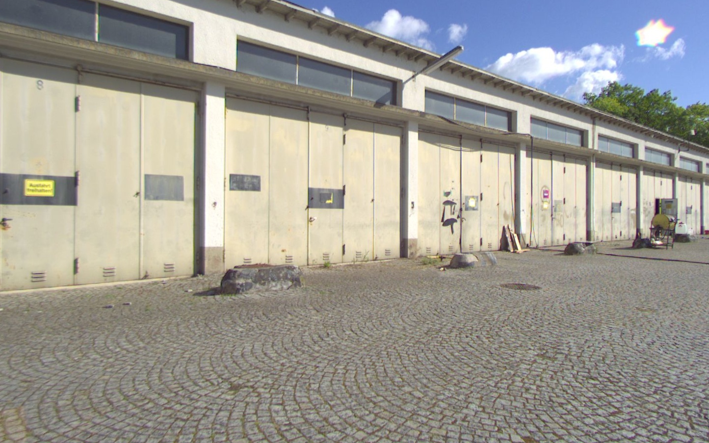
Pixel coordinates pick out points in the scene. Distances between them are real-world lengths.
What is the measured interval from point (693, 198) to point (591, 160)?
15.2 m

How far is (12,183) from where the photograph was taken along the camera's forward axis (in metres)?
7.47

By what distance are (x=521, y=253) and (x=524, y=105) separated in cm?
532

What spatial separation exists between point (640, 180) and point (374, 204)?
19.2 metres

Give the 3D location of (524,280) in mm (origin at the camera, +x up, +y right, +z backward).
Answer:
(-1103, 3310, -9639)

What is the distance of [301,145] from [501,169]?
847 centimetres

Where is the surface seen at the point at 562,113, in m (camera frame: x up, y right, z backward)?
(4.13, 8.22, -19.49)

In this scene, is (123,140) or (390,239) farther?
(390,239)

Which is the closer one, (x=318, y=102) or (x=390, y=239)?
(x=318, y=102)

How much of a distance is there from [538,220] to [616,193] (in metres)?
7.61

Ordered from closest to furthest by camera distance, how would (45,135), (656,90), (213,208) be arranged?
(45,135) → (213,208) → (656,90)

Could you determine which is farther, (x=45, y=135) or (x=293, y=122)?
(x=293, y=122)

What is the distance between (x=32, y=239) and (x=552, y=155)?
17627 mm

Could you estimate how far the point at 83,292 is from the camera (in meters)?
7.66

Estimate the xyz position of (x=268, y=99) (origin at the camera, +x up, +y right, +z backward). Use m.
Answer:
(2.57, -1.89, -10.56)

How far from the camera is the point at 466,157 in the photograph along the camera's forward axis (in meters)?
15.5

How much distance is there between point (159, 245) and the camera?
9064 millimetres

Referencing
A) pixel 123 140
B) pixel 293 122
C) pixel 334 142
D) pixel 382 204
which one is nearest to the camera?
pixel 123 140

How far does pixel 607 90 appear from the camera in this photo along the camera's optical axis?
64.9 m

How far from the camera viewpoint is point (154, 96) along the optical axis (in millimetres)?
8930

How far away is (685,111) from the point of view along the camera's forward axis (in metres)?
50.0

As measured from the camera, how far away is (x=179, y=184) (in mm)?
9272

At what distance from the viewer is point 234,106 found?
395 inches
